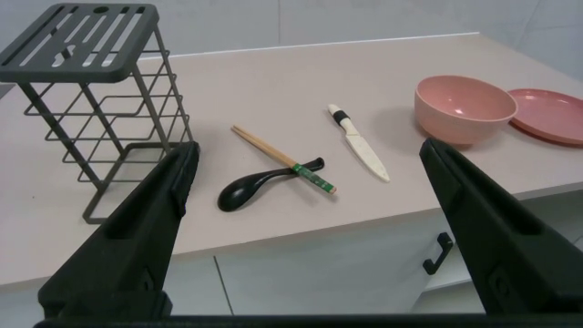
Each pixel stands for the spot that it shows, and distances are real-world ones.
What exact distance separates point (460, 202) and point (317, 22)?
2.590ft

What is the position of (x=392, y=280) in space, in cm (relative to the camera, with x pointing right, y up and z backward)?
(18.7, -20.7, -54.5)

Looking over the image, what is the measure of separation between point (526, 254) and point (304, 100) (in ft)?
1.793

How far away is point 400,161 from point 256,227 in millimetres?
243

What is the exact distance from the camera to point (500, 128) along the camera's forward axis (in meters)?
0.429

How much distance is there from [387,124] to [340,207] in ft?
0.733

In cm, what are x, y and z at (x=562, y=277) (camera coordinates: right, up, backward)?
(6.1, -2.5, -6.6)

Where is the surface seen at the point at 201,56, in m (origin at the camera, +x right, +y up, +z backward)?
(-0.228, 0.285, -0.763)

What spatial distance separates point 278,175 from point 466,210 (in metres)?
0.319

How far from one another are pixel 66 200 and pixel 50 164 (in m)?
0.100

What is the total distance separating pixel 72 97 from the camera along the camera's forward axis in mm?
594

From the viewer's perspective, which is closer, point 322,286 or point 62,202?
point 62,202

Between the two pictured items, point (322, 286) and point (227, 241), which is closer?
point (227, 241)

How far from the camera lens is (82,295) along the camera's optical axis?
63mm

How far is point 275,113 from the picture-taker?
0.560 m

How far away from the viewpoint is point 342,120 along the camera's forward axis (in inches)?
20.48

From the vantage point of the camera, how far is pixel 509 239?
7.7 centimetres

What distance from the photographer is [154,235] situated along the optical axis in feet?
0.279

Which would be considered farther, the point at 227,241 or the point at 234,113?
the point at 234,113

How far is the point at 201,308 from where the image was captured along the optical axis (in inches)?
18.34

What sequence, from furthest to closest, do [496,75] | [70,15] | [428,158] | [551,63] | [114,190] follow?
[551,63] → [496,75] → [114,190] → [70,15] → [428,158]

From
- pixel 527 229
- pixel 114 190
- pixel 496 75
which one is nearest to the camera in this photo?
pixel 527 229

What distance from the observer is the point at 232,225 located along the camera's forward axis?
36.7cm
